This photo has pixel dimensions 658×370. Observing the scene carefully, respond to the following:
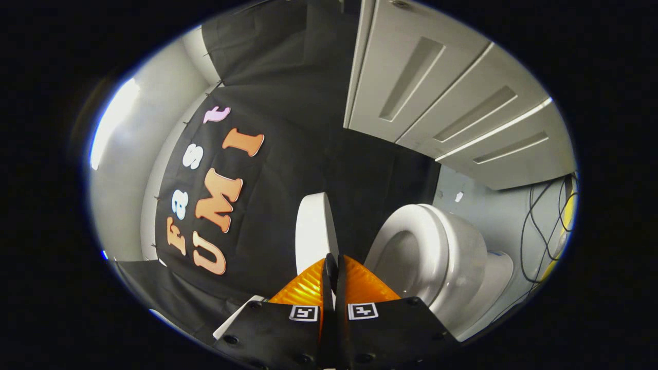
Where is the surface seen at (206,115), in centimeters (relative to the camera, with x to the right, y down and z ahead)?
(-108.7, -74.7, 97.9)

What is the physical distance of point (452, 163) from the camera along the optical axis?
327mm

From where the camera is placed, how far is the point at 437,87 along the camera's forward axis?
0.482 feet

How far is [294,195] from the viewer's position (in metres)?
0.883

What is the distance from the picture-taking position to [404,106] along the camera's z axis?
0.724ft

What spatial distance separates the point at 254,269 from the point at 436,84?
45.73 inches

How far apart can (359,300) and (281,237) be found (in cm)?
86.0

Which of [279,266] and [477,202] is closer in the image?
[477,202]

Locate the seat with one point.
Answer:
(411, 241)

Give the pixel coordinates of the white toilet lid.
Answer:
(312, 231)

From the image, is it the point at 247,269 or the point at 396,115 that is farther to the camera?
the point at 247,269

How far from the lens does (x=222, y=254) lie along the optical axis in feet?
2.774

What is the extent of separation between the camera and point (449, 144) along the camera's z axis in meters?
0.268

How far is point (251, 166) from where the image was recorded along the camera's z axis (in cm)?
91.1

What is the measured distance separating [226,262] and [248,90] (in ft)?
4.830

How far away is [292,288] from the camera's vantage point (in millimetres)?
93

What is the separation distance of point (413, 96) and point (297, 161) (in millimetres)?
791

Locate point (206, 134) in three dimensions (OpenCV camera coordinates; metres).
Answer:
(-0.972, -0.499, 0.949)
